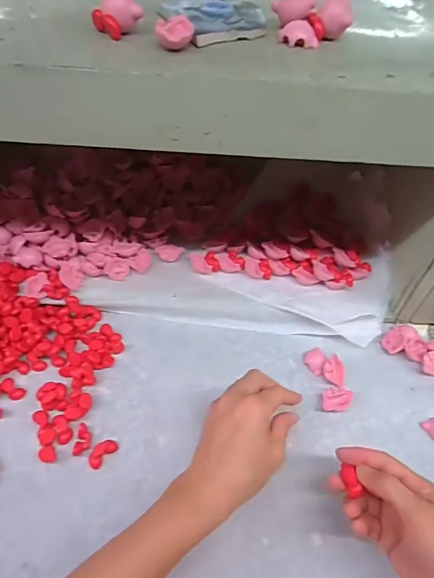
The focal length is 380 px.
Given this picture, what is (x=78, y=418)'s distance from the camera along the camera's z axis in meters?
0.403

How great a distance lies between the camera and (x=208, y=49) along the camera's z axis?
0.300 m

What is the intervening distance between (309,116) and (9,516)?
0.434m

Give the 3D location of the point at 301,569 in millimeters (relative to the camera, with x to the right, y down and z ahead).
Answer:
(75, 248, 335)

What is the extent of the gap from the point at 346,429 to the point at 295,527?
11.4 cm

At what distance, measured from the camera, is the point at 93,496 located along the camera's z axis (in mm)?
367

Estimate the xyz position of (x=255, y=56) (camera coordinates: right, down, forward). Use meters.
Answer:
(0.030, -0.181, 0.295)

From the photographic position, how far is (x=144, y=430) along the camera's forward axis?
1.331 ft

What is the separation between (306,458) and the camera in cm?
38.3

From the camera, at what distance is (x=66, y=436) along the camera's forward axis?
1.289 ft

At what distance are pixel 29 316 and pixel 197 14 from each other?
0.365 m

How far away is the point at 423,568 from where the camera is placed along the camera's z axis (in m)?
0.275

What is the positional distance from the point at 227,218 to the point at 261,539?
0.408 metres

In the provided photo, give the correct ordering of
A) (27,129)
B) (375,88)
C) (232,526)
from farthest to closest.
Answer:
(232,526)
(27,129)
(375,88)

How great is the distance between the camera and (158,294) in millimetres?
491

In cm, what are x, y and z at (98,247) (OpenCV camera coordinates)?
(-16.0, -5.5, 51.1)

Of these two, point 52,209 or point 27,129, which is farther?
point 52,209

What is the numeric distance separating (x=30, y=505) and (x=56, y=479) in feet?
0.094

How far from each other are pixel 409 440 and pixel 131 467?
11.64 inches

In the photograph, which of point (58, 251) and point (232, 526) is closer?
point (232, 526)

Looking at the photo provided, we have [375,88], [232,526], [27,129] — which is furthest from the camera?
[232,526]

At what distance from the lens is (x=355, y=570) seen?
336 mm

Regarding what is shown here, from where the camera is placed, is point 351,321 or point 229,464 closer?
point 229,464
